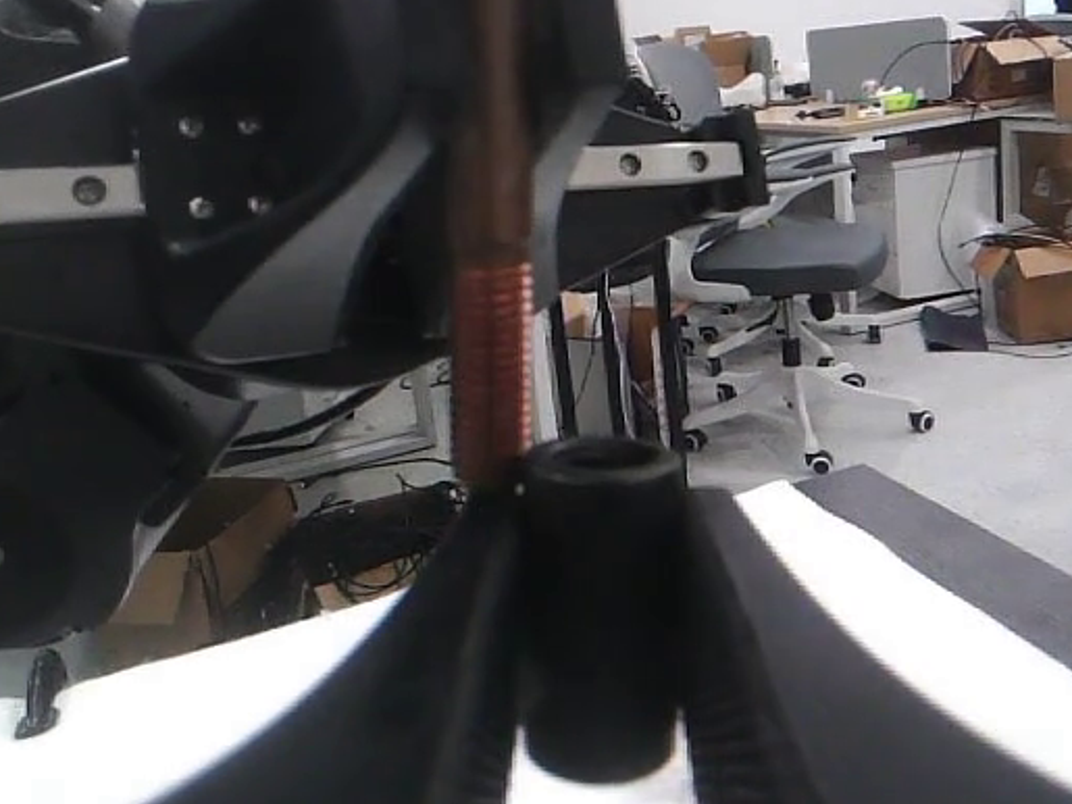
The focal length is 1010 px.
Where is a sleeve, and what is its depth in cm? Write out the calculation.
Pixel: (598, 598)
Edges: (601, 438), (608, 781)
Size in pixels = √((608 - 601)² + (781 - 438)²) = 343 px
Real size ≈ 3.5 cm
Depth = focal length × real size / size in pixels = 1010 × 3.5 / 343 = 10.3 cm
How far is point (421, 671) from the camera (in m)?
0.08
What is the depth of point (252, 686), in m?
0.61
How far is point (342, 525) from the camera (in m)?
2.06
